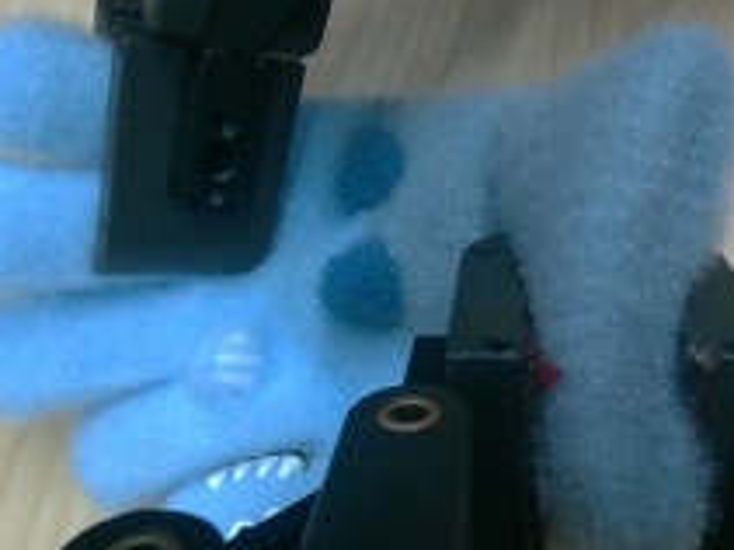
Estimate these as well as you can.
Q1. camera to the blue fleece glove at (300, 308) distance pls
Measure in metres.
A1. 0.111

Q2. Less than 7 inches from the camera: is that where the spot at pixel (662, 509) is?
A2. yes

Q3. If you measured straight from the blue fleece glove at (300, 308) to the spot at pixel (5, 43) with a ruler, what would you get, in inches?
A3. 2.1

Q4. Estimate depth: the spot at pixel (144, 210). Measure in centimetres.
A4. 11.6

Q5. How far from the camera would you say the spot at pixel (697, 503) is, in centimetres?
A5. 7.2

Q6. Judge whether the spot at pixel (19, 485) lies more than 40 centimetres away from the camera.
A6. no

